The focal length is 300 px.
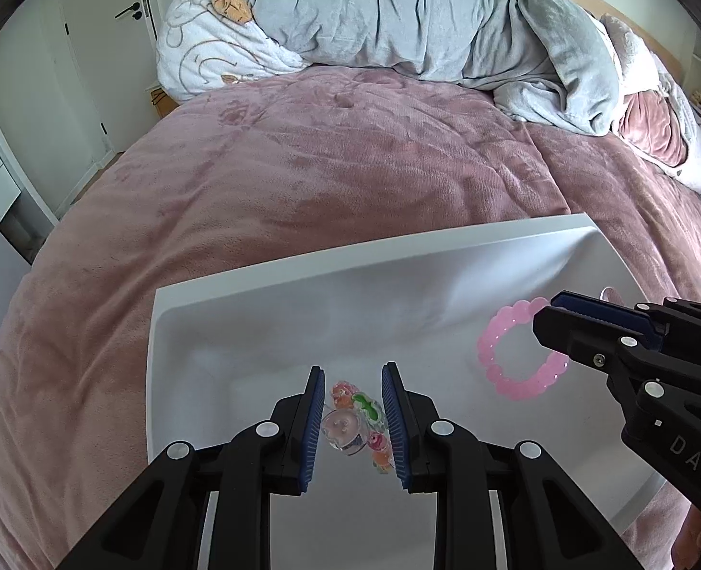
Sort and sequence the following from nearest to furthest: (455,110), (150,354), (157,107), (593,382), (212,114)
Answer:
(150,354)
(593,382)
(212,114)
(455,110)
(157,107)

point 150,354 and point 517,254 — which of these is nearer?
point 150,354

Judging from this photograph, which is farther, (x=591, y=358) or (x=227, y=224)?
(x=227, y=224)

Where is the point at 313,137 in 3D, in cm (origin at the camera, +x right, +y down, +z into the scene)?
(-5.0, -20.0, 36.3)

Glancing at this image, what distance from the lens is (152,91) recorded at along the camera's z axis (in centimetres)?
81.7

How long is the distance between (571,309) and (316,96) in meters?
0.524

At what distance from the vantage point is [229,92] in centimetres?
46.8

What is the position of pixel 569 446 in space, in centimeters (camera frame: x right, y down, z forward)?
(17.7, 12.6, 16.0)

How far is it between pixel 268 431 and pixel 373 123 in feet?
1.426

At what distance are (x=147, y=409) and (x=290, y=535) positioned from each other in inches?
4.93

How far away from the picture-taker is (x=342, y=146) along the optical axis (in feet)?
1.163

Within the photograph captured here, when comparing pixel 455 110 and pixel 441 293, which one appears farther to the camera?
pixel 455 110

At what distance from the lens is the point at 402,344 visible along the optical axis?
21.1cm

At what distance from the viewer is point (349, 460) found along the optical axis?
0.165 meters

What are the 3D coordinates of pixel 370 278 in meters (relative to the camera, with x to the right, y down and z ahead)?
(0.010, -0.003, 0.143)

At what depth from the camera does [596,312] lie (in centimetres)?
9.5

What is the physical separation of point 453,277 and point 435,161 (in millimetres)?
250

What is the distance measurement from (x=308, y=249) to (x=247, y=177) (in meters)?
0.132

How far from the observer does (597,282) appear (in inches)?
6.53

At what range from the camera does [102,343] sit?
18.7 centimetres

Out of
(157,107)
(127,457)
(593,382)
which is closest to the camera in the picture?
(127,457)

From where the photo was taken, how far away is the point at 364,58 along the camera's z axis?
516 millimetres

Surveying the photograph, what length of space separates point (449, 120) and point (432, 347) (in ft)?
1.349
